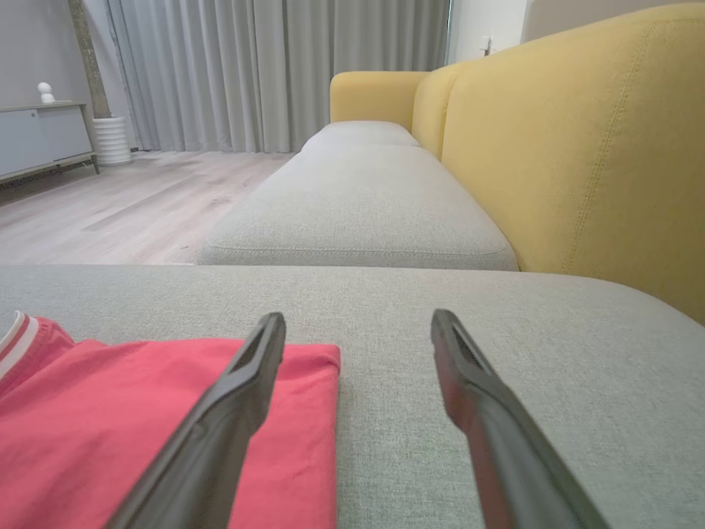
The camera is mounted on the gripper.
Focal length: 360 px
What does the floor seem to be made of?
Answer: Light wood planks
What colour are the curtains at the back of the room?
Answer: Grey
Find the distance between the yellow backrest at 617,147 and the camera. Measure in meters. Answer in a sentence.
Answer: It's about 0.47m away.
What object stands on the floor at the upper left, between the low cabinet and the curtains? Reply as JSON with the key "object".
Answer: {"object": "plant pot"}
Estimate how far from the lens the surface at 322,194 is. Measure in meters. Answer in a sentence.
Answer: Its depth is about 0.76m.
